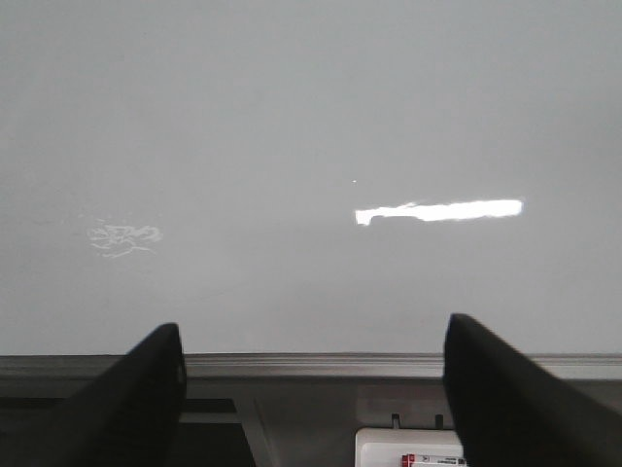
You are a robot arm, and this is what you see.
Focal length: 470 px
Please tell me the depth of the spot at (495,91) as seen from the camera. (in metres) Leave out the unit.
0.335
Say which is more distant from the camera: the spot at (69,392) or the spot at (218,85).
spot at (69,392)
What distance separates the spot at (14,72) from the camera (metres)? Leave out the unit.
0.404
The spot at (483,20) is less than 0.7 meters from camera, true?
Yep.
Taking depth into account, what's the distance between the spot at (232,67) and the spot at (69,392) (metres)? Leave out the unit.
0.326
How far are the spot at (495,91) and the spot at (484,235) from each other (metres)? Leave out the unit.
0.101
I'm wondering how far the spot at (483,20) is from the spot at (218,85). (in metres) Leave out the unit.
0.199
